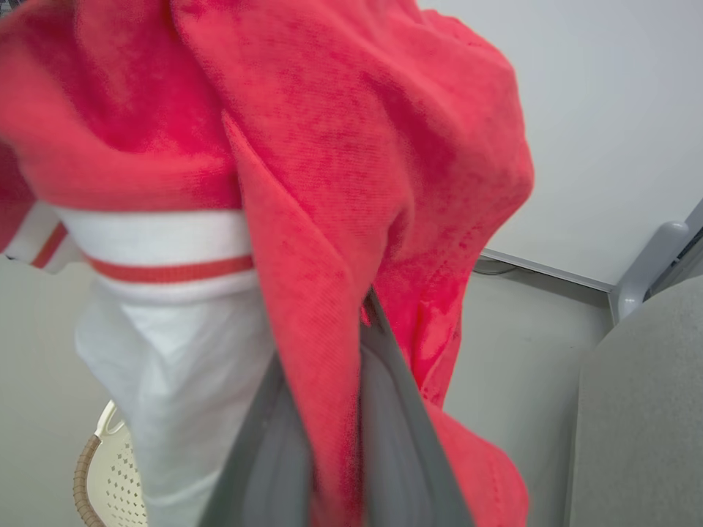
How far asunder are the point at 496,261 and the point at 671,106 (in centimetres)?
42.3

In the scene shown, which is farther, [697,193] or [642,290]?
[642,290]

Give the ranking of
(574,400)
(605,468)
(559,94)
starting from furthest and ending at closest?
(574,400), (559,94), (605,468)

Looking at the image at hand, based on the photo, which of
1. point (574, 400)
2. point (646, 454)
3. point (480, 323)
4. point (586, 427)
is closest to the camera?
point (646, 454)

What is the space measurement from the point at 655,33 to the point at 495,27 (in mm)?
199

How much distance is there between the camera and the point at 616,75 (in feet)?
1.593

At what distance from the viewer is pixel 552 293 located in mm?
771

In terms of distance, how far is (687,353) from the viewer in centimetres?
32.0

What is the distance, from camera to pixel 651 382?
1.118 feet

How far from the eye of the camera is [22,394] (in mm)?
553

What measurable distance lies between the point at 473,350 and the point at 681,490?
16.13 inches

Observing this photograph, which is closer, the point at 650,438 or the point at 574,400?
the point at 650,438

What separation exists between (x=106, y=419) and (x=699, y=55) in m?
0.829

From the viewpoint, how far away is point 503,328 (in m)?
0.703

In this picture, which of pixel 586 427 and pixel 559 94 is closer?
pixel 586 427

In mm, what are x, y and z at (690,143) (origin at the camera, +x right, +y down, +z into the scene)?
(483, -171, 499)

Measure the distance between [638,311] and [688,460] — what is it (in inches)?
8.54

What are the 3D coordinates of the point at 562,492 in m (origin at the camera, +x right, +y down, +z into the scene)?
(0.297, 0.323, 0.501)

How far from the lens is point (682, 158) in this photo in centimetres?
51.6

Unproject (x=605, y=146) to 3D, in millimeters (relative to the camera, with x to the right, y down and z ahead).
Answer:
(389, -179, 547)

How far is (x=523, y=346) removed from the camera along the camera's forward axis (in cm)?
67.6

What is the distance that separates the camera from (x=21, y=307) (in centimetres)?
67.4

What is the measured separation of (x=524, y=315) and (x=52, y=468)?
2.736 ft
